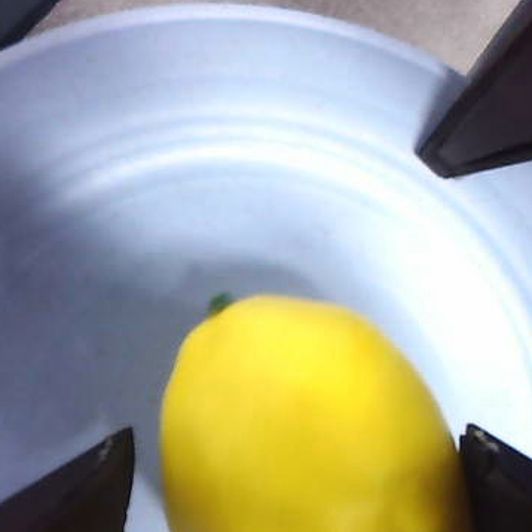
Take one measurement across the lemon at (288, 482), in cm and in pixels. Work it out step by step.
Real size ≈ 5.7 cm
Opposite edges: (164, 482), (462, 482)
Size in pixels = 462 − 164 = 298 px
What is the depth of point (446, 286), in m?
0.207
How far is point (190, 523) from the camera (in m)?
0.126
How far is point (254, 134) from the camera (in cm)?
19.2
